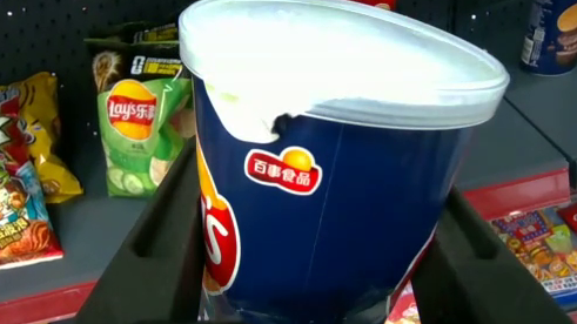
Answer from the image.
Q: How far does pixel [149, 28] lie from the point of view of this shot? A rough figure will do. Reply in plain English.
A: Somewhere near 51 centimeters.
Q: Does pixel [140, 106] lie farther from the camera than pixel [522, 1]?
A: no
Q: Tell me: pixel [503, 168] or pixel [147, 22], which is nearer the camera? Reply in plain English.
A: Pixel [503, 168] is closer to the camera.
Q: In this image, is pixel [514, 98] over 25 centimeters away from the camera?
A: yes
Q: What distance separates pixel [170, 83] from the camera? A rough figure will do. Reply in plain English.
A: Close to 43 centimeters.
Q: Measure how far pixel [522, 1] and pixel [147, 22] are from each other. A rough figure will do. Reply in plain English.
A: approx 56 centimeters
